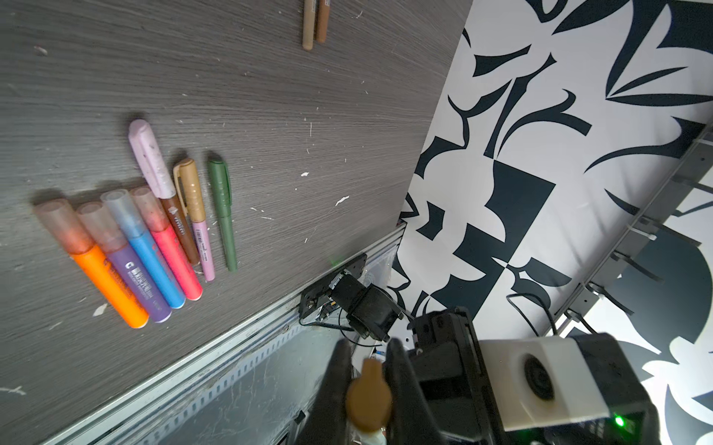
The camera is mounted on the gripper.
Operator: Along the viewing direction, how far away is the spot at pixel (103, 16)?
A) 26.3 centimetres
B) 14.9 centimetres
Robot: B
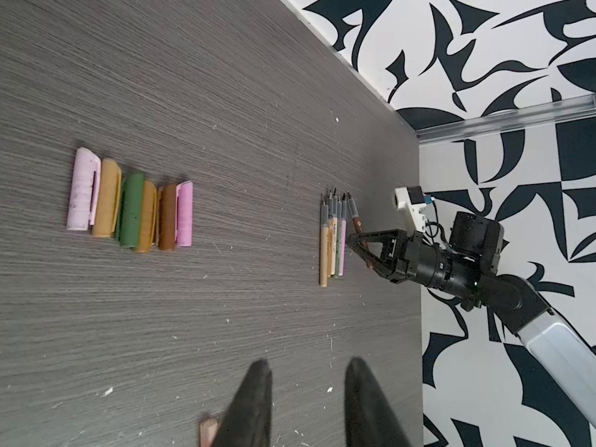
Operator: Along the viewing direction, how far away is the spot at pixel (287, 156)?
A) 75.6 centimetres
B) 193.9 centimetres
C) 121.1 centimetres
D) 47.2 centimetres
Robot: D
